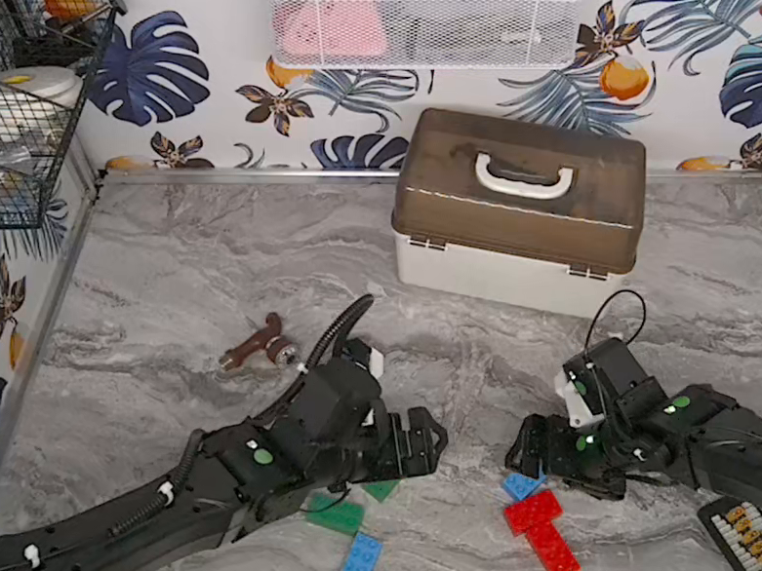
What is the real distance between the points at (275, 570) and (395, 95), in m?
0.71
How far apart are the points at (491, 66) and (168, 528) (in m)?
0.67
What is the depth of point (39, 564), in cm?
45.5
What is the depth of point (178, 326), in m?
1.06
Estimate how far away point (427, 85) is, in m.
1.14
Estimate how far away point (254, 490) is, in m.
0.57
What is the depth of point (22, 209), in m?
0.78
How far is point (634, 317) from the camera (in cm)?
106.5
